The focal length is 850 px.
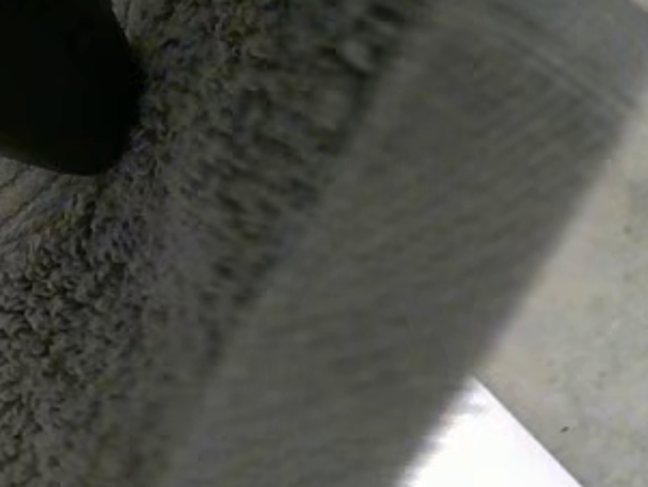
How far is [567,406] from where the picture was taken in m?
0.589

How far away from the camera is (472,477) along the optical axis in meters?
0.501

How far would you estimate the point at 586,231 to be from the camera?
57.9 cm

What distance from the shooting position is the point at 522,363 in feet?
1.963

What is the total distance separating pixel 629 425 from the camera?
574 mm

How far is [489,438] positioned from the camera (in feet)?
1.799
